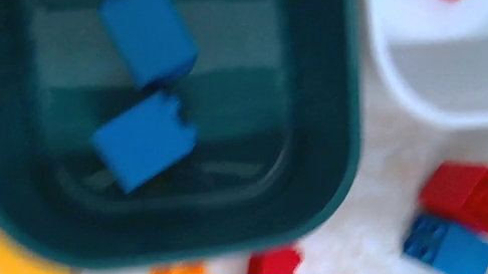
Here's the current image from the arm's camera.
**If this picture were projected onto a screen, which side would the blue brick near (x=443, y=244) be on for the audience in front: right or left?**
right

**If this photo were mirrored left to right, would the part of the dark teal oblong plastic tray near (x=37, y=75) end up on the left half?**
no

